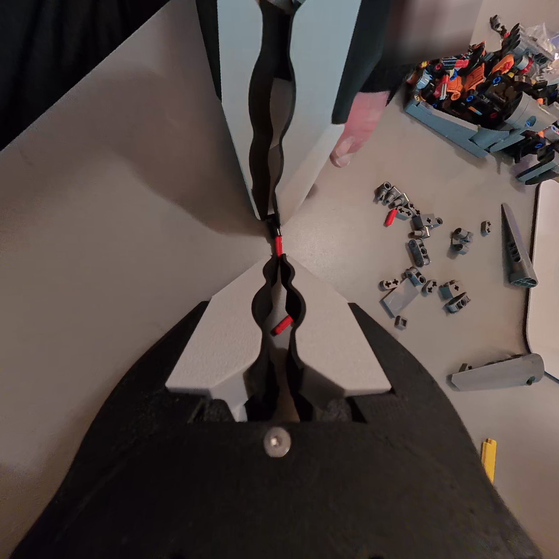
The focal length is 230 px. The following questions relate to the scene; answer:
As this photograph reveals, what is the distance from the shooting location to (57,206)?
0.408 ft

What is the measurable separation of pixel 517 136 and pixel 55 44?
35.9 cm

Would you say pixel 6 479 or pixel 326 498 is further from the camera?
pixel 6 479

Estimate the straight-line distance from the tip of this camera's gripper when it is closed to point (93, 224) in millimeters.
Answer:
106

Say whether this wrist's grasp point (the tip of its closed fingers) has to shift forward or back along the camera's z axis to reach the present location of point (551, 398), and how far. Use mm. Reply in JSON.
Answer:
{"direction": "forward", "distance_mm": 53}

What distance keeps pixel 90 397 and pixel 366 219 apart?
0.204 m

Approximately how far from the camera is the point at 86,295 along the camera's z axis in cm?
12.0

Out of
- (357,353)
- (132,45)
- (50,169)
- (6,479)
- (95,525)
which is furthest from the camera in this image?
(132,45)

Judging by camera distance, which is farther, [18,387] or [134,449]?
[18,387]

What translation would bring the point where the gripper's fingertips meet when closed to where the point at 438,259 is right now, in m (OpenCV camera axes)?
(0.135, -0.002, 0.047)

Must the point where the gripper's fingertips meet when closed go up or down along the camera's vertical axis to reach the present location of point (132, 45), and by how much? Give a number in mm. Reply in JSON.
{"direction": "up", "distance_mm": 140}

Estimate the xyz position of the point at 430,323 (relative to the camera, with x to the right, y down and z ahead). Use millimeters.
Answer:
(118, 35, 184)

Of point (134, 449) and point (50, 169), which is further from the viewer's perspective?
point (50, 169)

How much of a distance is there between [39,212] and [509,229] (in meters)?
0.373

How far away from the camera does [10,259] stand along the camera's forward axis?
0.114 metres

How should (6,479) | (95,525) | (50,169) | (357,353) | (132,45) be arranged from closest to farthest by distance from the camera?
(95,525) < (357,353) < (6,479) < (50,169) < (132,45)

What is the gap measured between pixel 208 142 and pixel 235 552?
0.186 m

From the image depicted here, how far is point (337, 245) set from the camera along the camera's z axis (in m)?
0.173

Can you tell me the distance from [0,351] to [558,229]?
0.467m

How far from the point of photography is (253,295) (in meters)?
0.097

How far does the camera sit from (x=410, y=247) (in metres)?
0.191

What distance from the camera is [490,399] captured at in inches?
7.31

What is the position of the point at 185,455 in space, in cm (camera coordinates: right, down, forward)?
(-1.9, 3.5, 4.7)

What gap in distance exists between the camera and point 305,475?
0.146ft

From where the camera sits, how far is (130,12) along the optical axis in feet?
0.528

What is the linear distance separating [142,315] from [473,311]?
0.819ft

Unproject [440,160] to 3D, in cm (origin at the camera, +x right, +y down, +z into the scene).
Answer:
(15.6, -11.5, 22.7)
